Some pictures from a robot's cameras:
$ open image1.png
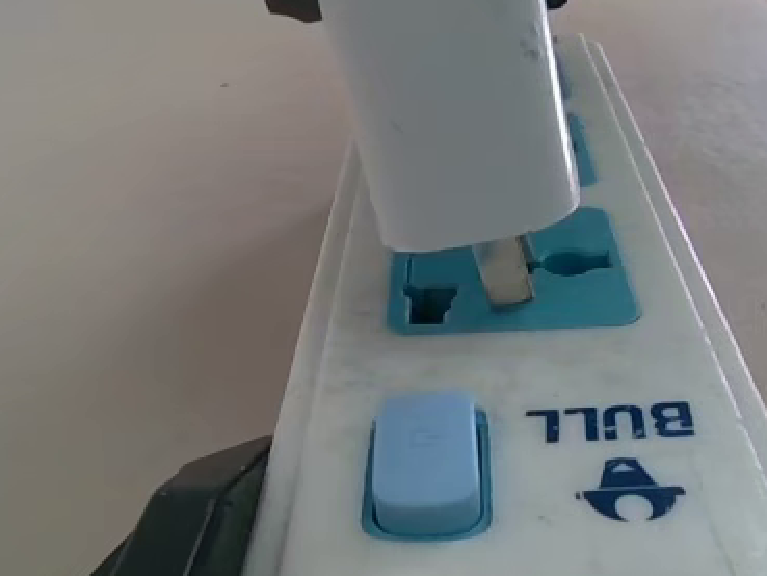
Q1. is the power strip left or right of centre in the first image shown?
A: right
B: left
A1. A

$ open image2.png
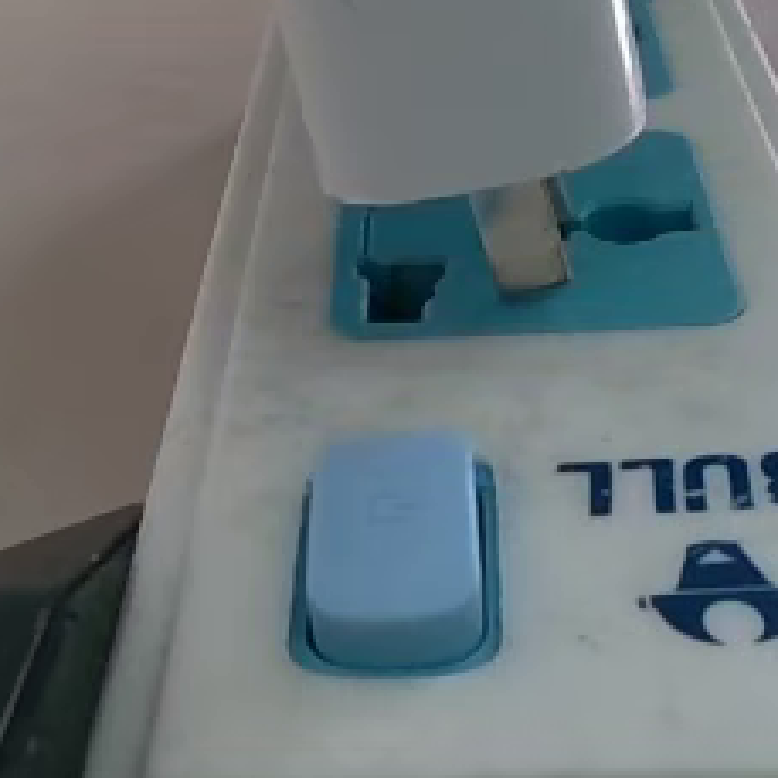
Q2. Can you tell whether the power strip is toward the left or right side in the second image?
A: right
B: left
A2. A

